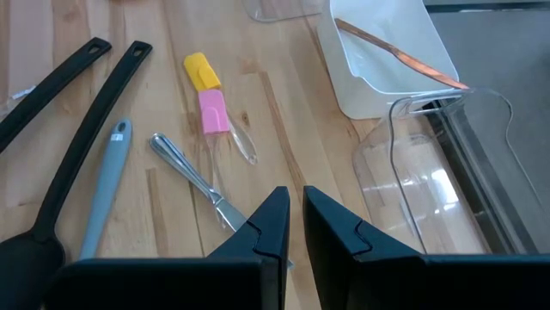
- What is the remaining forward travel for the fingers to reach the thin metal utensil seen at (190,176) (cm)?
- Still 19.0 cm.
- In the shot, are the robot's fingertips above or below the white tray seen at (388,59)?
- The robot's fingertips appear below the white tray seen at (388,59) in the shot.
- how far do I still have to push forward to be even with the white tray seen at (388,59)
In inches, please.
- Still 14.3 in.
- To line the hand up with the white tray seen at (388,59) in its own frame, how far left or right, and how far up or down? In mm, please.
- To center the white tray seen at (388,59) on the tool axis, the gripper moves 169 mm right and 39 mm up.
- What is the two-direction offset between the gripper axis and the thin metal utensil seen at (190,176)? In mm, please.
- In the gripper's own frame, pointing the fingers straight at the thin metal utensil seen at (190,176) calls for a shift of 104 mm left and 80 mm down.
